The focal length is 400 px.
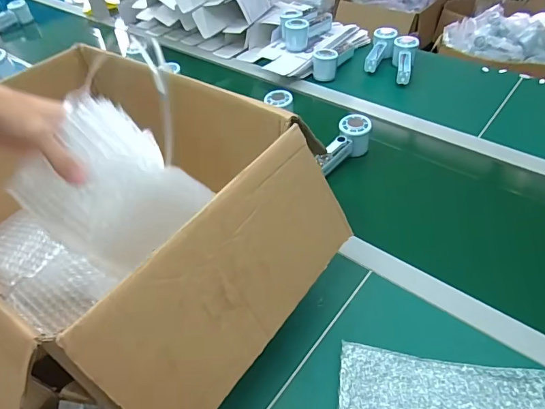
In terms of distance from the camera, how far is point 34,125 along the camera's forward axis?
362 millimetres

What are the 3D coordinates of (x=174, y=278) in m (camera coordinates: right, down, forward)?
(-0.087, 0.065, 0.349)

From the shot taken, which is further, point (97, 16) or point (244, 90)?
point (97, 16)

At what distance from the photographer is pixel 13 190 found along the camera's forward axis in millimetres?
394

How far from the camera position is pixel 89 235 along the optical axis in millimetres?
414

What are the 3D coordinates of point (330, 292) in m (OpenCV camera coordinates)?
(0.079, 0.121, 0.542)

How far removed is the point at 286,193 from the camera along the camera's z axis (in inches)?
17.11

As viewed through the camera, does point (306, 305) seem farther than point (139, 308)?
Yes

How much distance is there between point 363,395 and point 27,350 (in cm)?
33.5

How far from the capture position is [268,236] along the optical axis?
0.42 meters

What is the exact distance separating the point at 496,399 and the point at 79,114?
530 millimetres

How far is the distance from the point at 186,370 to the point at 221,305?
0.213ft

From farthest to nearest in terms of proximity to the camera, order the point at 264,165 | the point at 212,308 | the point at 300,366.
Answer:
the point at 300,366 → the point at 264,165 → the point at 212,308

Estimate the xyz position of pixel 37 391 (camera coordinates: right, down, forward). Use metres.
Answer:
(-0.451, 0.359, 0.762)

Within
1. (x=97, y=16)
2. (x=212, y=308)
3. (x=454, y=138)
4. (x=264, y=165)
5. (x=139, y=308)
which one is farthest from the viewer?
(x=97, y=16)

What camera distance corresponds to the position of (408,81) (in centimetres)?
87.7

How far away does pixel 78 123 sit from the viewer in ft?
1.26

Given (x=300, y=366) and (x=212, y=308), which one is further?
(x=300, y=366)

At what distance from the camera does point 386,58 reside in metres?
0.97

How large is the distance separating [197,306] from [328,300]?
0.735ft

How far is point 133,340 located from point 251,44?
0.90m

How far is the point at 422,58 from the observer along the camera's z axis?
94.4cm

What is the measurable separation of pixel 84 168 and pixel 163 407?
0.767 ft
